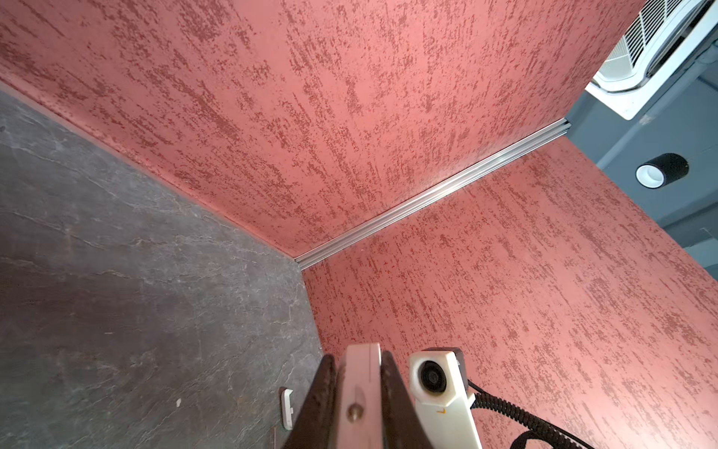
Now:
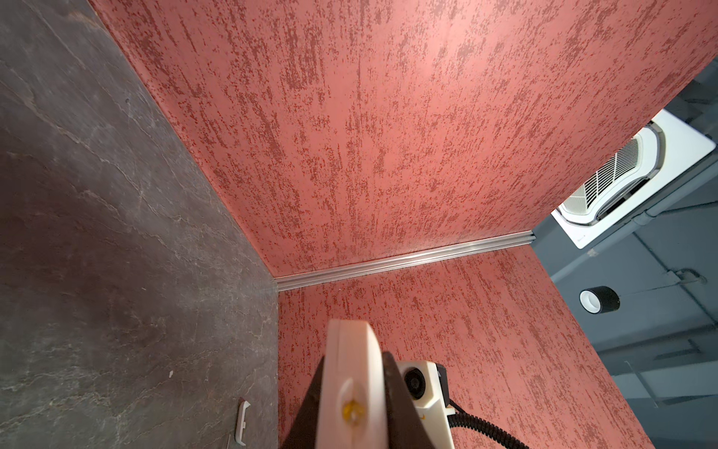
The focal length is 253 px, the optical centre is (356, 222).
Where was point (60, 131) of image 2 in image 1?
out of view
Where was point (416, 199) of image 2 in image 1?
[412, 128]
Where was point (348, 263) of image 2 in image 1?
[363, 222]
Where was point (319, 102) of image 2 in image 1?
[245, 46]
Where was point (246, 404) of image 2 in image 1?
[287, 392]
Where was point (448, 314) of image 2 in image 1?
[482, 241]
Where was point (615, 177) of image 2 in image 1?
[667, 13]
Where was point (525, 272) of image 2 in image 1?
[564, 169]
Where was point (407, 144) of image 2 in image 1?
[377, 61]
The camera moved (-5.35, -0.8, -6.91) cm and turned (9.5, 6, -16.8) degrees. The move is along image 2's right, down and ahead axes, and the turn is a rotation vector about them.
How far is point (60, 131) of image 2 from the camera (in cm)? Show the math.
Same point in image 1: out of view, so can't triangulate
Depth by eye: about 20.2 cm
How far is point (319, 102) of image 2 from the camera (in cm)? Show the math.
Same point in image 1: (245, 46)
Lens distortion: small, but non-square pixels can throw off triangulation
Depth by eye: about 39.4 cm
